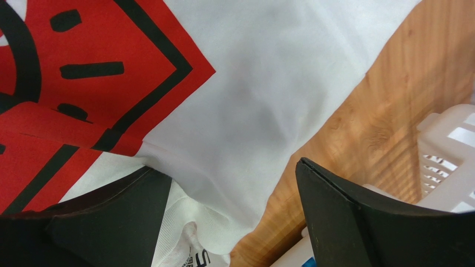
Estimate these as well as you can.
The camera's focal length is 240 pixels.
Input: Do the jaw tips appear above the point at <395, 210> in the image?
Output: Yes.
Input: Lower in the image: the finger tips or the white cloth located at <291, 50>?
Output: The finger tips.
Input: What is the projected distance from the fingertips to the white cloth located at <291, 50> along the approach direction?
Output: Around 51 mm.
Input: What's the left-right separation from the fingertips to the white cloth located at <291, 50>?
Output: Right 36 mm.
